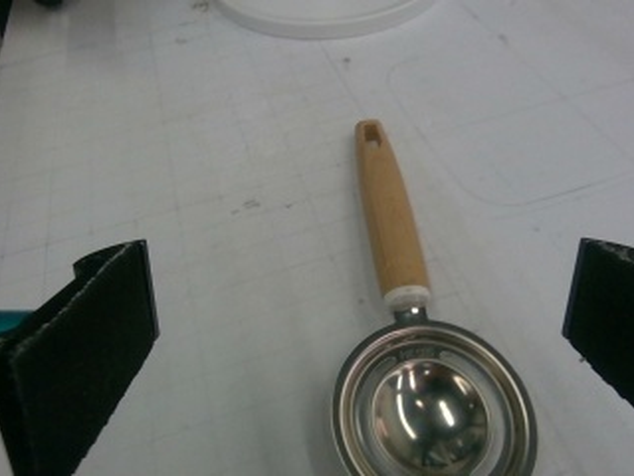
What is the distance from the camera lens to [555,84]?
0.927 ft

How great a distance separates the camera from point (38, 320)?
61 millimetres

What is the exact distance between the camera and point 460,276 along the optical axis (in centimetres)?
20.3

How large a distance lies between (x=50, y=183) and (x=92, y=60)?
13.2 cm

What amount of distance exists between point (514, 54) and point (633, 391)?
0.952ft

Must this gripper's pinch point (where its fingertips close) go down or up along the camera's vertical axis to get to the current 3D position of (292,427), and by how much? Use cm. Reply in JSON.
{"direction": "down", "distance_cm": 6.7}

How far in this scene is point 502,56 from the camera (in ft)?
0.996

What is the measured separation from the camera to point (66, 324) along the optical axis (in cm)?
6.3

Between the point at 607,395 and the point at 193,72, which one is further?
the point at 193,72

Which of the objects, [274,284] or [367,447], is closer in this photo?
[367,447]

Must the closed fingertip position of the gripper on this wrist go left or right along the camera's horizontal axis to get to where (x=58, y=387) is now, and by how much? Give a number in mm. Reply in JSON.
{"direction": "left", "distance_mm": 44}

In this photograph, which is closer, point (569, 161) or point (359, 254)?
point (359, 254)

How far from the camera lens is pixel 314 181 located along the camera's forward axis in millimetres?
244

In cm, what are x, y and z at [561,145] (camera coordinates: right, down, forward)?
(14.1, -5.3, 24.9)

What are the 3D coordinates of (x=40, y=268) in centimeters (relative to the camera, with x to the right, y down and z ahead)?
(-14.4, 1.6, 22.1)

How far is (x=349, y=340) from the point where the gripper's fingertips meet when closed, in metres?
0.084

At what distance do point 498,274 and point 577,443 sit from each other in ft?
0.243

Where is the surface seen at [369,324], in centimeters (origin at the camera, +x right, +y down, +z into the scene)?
(2.3, 3.8, 19.2)

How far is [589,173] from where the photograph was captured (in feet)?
0.772

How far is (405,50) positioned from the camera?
31.5 centimetres

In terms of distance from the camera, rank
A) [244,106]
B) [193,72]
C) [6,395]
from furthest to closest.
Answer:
[193,72], [244,106], [6,395]

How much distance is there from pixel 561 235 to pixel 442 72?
0.144 metres

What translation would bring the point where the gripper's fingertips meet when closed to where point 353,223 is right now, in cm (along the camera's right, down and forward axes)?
(1.1, -1.4, 11.3)

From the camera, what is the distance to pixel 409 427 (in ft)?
0.525

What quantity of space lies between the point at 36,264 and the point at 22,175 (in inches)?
2.97

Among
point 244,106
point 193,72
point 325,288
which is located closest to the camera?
point 325,288

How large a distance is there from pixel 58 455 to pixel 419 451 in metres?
0.129
